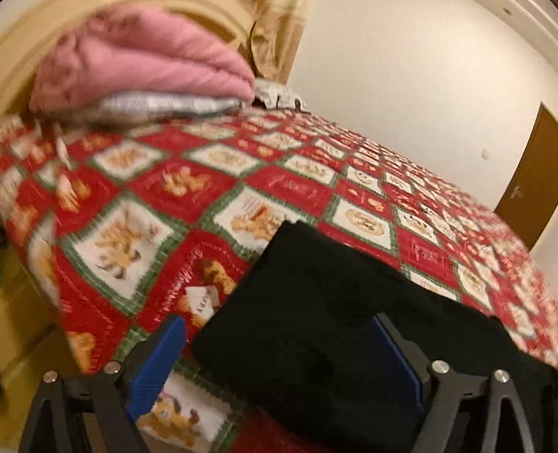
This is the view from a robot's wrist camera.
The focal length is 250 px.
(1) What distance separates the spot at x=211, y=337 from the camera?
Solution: 0.119 m
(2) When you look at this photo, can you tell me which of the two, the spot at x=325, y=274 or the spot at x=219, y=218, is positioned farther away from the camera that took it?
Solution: the spot at x=219, y=218
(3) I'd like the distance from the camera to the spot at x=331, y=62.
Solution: 1.863 m
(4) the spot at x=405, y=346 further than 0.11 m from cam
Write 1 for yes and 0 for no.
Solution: 0
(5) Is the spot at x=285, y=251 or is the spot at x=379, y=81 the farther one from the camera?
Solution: the spot at x=379, y=81
